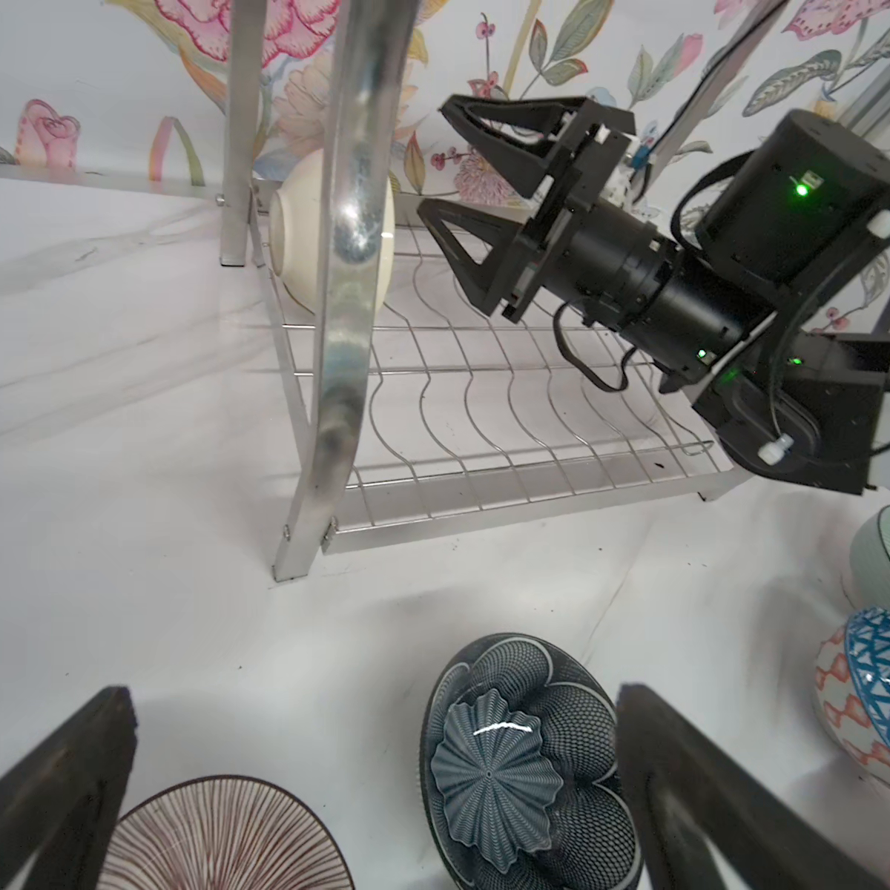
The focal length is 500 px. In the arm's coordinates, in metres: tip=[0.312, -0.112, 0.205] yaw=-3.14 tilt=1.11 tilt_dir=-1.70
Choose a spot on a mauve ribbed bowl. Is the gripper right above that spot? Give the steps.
Mauve ribbed bowl: at (226, 833)
Where the gripper would land: (267, 786)
Offset right in the image: about -0.017 m
Offset up in the image: about -0.018 m
Image right, in the arm's axes = (cos(yaw), sin(yaw)) = (cos(-3.14), sin(-3.14)) = (-1.000, -0.002)
Image up, in the arm's axes = (-sin(yaw), cos(yaw)) = (0.002, -1.000)
Move = offset right * image right + offset up * image up = -0.017 * (-1.000, -0.002) + (-0.018) * (0.002, -1.000) = (0.017, 0.018) m
New position = tip + move = (0.312, -0.112) + (0.017, 0.018) = (0.329, -0.094) m
Length of the move = sqrt(0.017^2 + 0.018^2) = 0.025 m
Lined up (within 0.02 m)? 0.025 >= 0.02, so no
